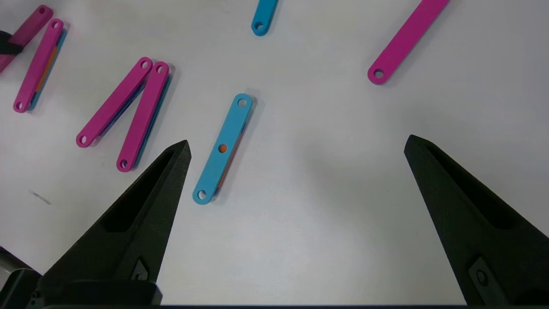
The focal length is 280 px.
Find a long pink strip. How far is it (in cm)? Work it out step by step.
Position in the image: (157, 80)
Edge pixels: (122, 171), (163, 62)
Apparent span = √((163 - 122)² + (171 - 62)²) = 116 px
Physical span ≈ 12.8 cm
Depth = focal length × physical span / apparent span = 280 × 12.8 / 116 = 30.9 cm
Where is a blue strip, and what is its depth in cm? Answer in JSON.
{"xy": [263, 15], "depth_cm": 29.5}
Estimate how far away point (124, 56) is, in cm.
33.7
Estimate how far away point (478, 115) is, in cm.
24.6
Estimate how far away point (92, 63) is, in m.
0.35
